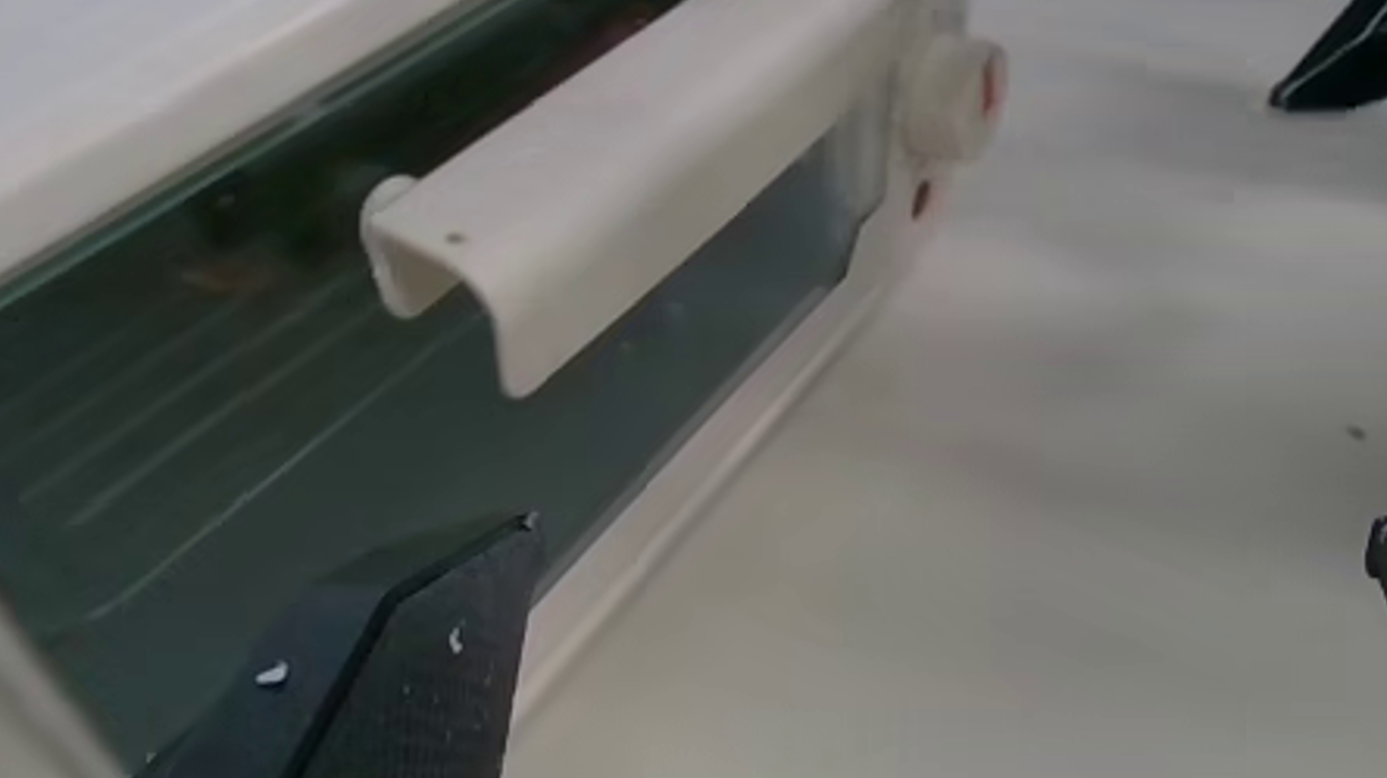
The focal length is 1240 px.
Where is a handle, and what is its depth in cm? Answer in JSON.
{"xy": [573, 210], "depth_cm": 19.0}
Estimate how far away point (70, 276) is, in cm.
15.0
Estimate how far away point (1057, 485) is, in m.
0.36
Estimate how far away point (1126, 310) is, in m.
0.41
